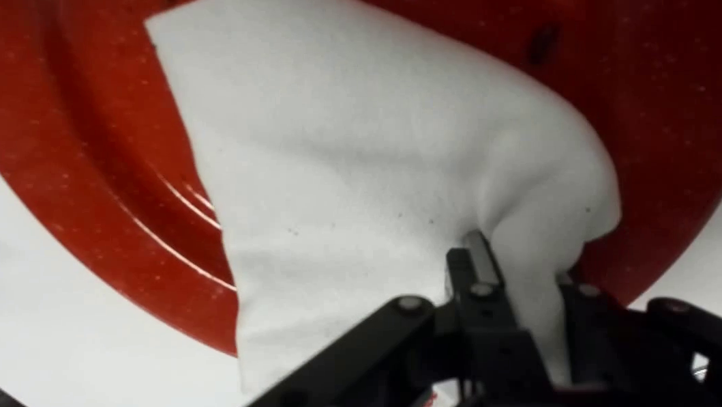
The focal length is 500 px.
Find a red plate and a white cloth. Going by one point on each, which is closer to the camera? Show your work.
Red plate: at (645, 39), depth ≈ 14.1 cm
White cloth: at (382, 144), depth ≈ 16.2 cm
Depths: 14.1 < 16.2
Closer: red plate
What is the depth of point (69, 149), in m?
0.193
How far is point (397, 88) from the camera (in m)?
0.156
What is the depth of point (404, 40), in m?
0.157
